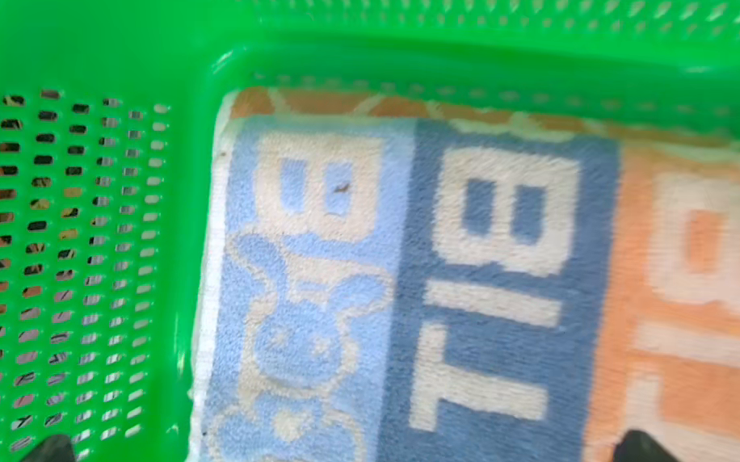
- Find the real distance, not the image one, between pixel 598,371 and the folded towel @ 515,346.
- Approximately 1.0 inches.
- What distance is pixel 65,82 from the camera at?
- 7.1 inches.
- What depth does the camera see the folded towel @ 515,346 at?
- It's 7.0 inches away.
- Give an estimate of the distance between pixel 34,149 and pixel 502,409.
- The distance is about 6.8 inches.
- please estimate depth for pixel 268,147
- 7.1 inches from the camera.
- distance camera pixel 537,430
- It's roughly 7.1 inches from the lens.
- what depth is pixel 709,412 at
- 6.6 inches from the camera.
